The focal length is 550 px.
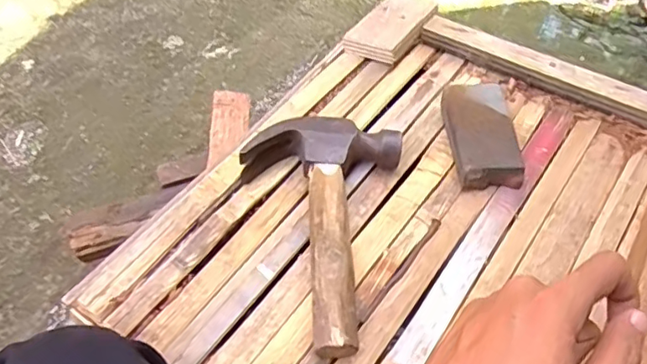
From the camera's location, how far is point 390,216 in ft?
1.420

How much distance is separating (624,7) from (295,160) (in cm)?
114.6

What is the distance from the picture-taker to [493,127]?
0.444 m

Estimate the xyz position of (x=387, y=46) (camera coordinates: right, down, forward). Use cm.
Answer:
(6.0, -12.7, 51.8)

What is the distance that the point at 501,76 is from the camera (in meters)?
0.522

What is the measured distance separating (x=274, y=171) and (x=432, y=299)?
161 millimetres

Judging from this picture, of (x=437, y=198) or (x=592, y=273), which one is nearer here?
(x=592, y=273)

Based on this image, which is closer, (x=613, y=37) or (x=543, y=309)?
(x=543, y=309)

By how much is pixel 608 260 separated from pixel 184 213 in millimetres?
293

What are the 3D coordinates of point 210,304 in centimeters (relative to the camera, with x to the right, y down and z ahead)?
(-7.9, 8.6, 39.0)

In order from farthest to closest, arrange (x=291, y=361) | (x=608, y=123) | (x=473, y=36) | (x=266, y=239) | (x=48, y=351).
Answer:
(x=473, y=36), (x=608, y=123), (x=266, y=239), (x=291, y=361), (x=48, y=351)

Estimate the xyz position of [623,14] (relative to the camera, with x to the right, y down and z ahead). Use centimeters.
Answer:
(67.6, -37.7, 125.0)

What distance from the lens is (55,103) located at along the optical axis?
111.6 cm

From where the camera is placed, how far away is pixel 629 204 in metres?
0.431

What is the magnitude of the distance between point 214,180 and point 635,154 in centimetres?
34.9

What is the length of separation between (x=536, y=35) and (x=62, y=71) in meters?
1.007

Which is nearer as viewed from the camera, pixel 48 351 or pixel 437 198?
pixel 48 351

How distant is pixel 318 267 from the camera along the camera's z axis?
1.227 feet

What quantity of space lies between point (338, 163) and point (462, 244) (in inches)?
4.39

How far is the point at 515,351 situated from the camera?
0.255 metres

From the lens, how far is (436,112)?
499mm

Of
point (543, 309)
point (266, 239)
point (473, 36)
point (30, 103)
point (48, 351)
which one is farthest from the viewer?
point (30, 103)

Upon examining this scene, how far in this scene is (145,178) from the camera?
38.33 inches
